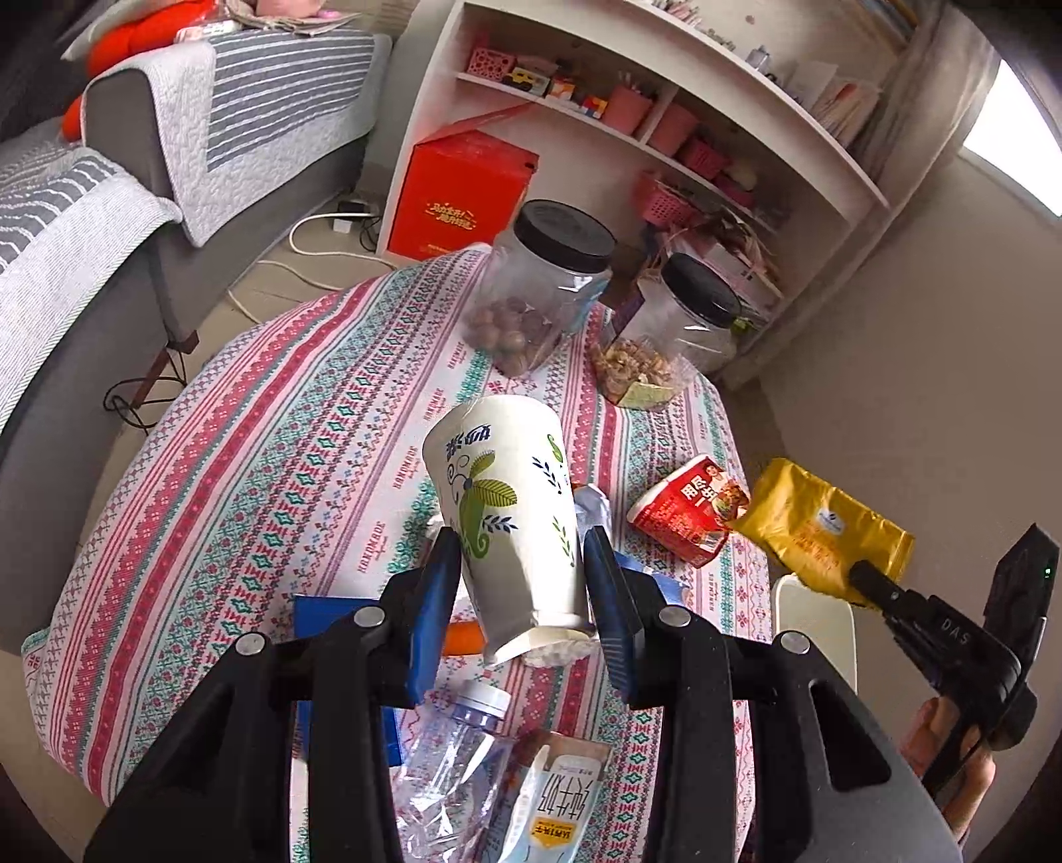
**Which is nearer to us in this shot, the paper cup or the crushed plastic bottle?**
The paper cup.

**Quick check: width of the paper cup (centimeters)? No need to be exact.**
Around 3 centimetres.

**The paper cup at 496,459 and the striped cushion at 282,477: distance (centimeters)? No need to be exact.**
Around 23 centimetres.

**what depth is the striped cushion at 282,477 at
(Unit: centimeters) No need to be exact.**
Around 27 centimetres.

